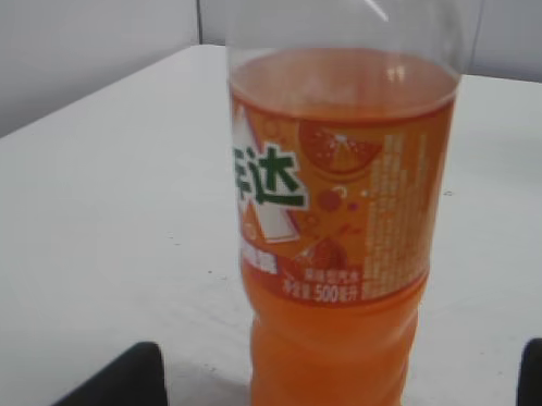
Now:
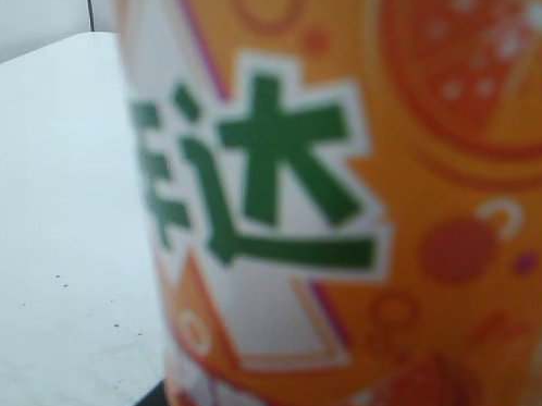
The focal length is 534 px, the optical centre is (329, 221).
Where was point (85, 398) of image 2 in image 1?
[195, 312]
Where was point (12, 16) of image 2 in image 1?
[137, 35]
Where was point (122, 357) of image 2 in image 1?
[218, 290]
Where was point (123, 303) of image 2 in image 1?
[219, 256]
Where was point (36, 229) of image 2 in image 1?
[161, 204]
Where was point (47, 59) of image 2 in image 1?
[164, 71]
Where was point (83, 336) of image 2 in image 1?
[193, 276]
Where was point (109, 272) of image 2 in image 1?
[210, 236]
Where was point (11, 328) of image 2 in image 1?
[148, 268]
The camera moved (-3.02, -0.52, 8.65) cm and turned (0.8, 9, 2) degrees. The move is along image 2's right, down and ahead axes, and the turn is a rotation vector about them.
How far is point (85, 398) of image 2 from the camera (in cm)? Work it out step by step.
Match in image 1: (195, 312)
Lens distortion: small
Corrected for the turn = (195, 312) rotated by (-0.8, -9, -2) degrees = (105, 331)
Shift in y = 331 − 398 = -67 px
Pixels from centre = 331 − 221 = 110 px
Depth = (focal length × move down − pixels from centre × move ahead) ÷ shift = (534 × (-0.52) − 110 × 8.65) ÷ (-67) = (-277.68 − 951.5) ÷ (-67) = -1229.18 ÷ (-67) = 18.3 cm
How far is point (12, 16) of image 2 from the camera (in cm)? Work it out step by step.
Match in image 1: (137, 35)
Lens distortion: small
Corrected for the turn = (137, 35) rotated by (-0.8, -9, -2) degrees = (30, 39)
Shift in y = 39 − 16 = 23 px
Pixels from centre = 39 − 221 = -182 px
Depth = (focal length × move down − pixels from centre × move ahead) ÷ shift = (534 × (-0.52) − (-182) × 8.65) ÷ 23 = (-277.68 − (-1574.3)) ÷ 23 = 1296.62 ÷ 23 = 56.4 cm
